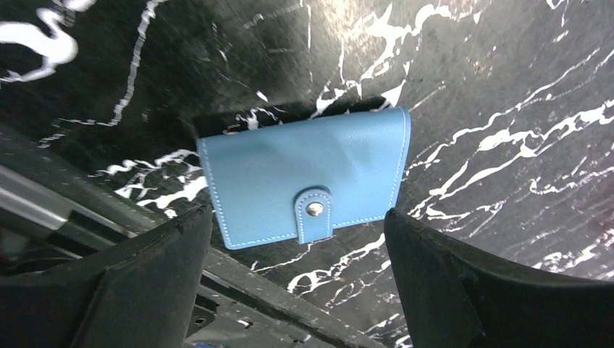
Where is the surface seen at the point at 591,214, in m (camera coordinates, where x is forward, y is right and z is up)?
(0.288, 0.270, -0.035)

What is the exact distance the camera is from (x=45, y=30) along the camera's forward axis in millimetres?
114

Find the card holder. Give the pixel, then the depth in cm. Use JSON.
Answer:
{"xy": [307, 185], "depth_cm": 16.7}

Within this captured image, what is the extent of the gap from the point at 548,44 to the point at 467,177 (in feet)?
0.294

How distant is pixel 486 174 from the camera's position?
0.720 ft

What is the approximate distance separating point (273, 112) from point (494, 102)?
5.13 inches

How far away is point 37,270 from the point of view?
0.551 feet

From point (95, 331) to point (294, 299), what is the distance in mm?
214

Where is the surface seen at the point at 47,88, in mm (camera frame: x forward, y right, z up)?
(126, -104, 36)

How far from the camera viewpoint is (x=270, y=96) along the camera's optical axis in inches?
5.88

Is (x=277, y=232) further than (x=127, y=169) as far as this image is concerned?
Yes

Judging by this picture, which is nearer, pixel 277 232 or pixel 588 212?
pixel 277 232

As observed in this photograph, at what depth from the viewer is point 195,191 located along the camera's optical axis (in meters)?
0.173

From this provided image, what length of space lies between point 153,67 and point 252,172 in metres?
0.063

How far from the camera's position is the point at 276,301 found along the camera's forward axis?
10.40 inches

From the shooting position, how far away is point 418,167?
0.658 ft

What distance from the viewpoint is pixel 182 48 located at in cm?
12.8

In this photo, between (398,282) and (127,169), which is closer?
(398,282)
